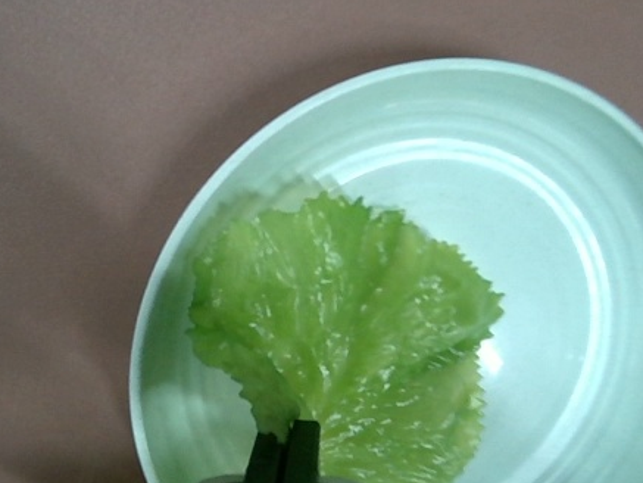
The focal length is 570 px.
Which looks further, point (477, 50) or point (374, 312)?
point (477, 50)

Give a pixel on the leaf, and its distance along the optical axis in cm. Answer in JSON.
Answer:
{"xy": [347, 342], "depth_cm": 15.4}

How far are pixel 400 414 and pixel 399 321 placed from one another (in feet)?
0.086

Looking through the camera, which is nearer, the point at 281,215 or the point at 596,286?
the point at 281,215

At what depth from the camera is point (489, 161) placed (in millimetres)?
189

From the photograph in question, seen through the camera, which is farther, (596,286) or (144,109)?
(596,286)

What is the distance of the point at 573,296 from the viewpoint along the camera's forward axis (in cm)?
20.8

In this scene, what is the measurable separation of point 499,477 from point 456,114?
0.141m

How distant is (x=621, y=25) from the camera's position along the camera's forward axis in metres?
0.200

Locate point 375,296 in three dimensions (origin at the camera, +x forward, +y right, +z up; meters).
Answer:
(0.157, 0.015, -0.015)

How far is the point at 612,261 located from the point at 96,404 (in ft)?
0.612

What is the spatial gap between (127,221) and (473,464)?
6.06 inches

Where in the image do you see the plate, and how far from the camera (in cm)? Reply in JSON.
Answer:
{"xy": [614, 270], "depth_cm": 20.3}

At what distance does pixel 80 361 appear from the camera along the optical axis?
186 millimetres

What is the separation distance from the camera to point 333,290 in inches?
6.14

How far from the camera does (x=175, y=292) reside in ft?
0.541

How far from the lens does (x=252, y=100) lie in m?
0.181

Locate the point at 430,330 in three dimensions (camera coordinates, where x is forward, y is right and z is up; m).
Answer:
(0.160, 0.031, -0.025)

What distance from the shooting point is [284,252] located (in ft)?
0.516
